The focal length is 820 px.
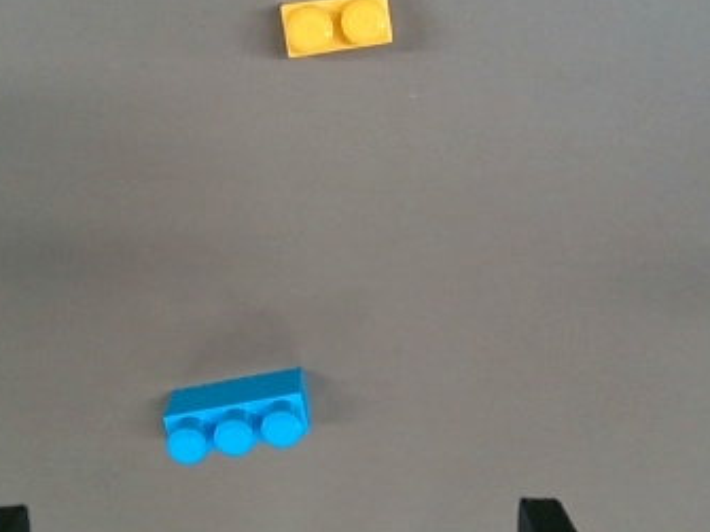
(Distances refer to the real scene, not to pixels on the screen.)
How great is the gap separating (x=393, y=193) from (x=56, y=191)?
22.4 cm

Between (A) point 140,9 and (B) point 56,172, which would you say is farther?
(B) point 56,172

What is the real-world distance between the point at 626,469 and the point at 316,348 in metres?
0.26

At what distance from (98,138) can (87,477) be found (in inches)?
10.15

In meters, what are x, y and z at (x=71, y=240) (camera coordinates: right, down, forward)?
(-0.192, -0.017, 0.548)

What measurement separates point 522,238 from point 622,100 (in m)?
0.11

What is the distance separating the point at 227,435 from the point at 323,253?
135 mm

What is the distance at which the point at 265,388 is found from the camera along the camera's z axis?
1.862ft

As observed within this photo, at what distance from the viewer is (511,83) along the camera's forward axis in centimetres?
52.6

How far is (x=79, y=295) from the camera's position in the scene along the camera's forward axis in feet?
1.85

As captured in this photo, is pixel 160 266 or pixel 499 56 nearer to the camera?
pixel 499 56

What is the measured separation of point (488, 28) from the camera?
1.681ft

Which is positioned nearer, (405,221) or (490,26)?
(490,26)

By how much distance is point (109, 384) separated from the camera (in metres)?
0.59

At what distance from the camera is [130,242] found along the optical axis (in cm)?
55.1

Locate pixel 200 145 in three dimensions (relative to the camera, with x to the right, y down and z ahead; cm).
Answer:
(-10.1, -7.9, 53.0)

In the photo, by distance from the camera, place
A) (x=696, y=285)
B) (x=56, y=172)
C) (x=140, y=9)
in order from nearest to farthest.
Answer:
(x=140, y=9), (x=56, y=172), (x=696, y=285)

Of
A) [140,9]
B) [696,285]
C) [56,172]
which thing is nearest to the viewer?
[140,9]

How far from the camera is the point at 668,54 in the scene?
0.52 meters

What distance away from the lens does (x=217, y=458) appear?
24.20 inches

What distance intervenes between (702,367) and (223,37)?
1.349 feet

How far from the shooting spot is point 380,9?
0.46m

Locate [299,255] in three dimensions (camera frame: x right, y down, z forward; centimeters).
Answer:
(-3.8, -0.8, 56.0)
